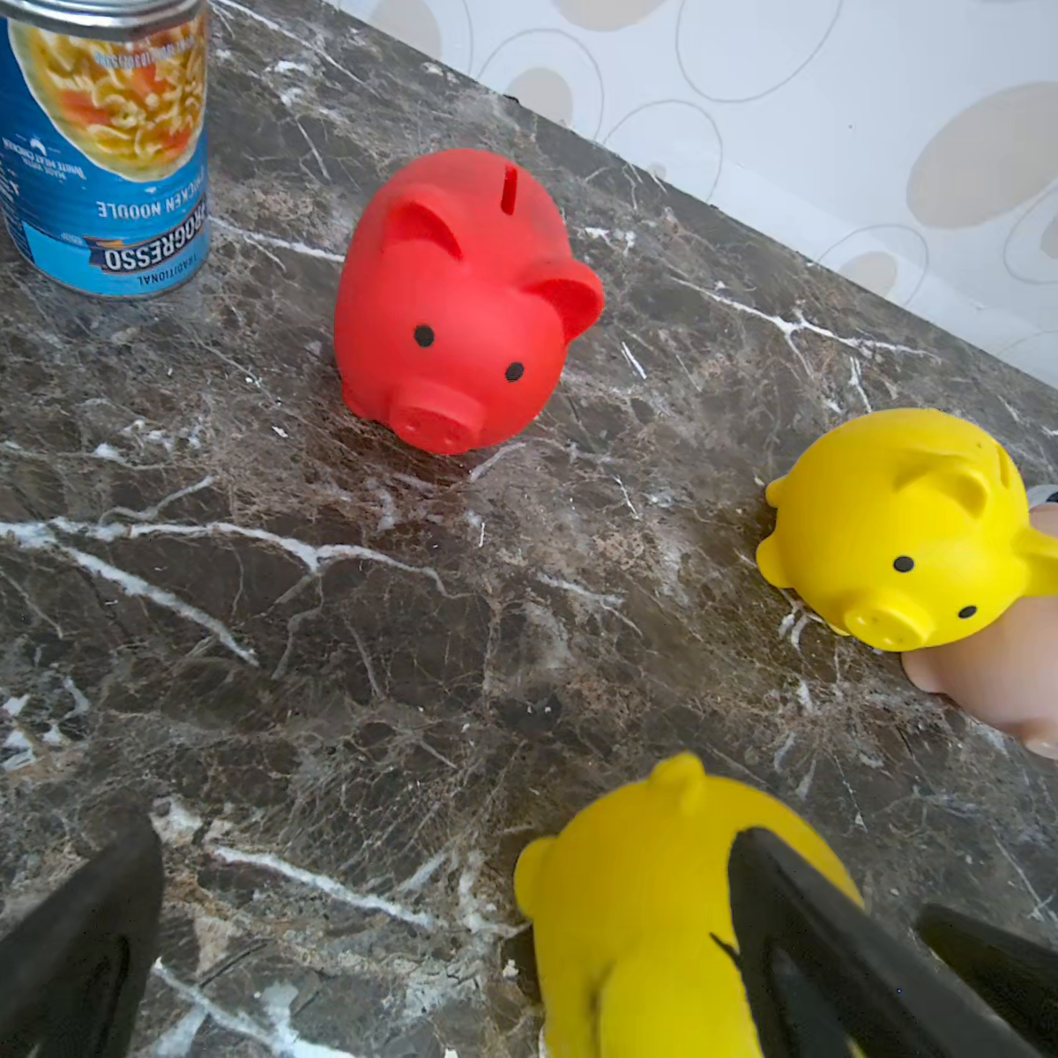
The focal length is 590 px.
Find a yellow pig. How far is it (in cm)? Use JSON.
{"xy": [909, 548], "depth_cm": 26.4}
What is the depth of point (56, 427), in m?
0.237
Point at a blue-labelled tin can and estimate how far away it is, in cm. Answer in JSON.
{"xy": [80, 75], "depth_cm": 18.7}
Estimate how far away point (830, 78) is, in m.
0.434
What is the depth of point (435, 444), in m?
0.244
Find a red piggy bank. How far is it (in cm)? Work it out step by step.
Location: (468, 299)
Endpoints: (352, 238), (563, 367)
Span in pixels = sqrt((563 - 352)**2 + (367 - 238)**2) = 247 px
Physical span ~ 9.3 cm
Depth = focal length * physical span / span in pixels = 590 * 9.3 / 247 = 22.2 cm
